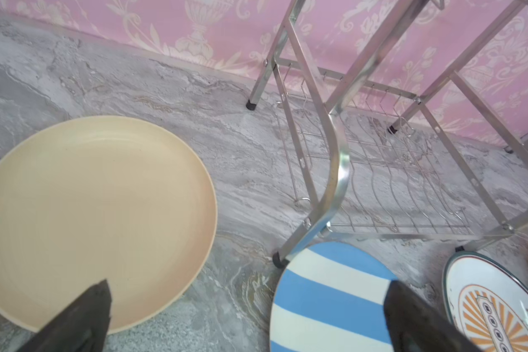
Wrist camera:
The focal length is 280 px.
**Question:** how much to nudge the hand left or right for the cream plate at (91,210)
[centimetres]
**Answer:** left by 14.6

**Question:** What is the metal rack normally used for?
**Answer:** Holding and drying dishes

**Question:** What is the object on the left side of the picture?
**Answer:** A cream plate

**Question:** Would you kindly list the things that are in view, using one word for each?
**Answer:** Plates, rack, countertop, wall, gripper

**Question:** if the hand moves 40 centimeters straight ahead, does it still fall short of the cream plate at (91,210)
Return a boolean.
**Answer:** false

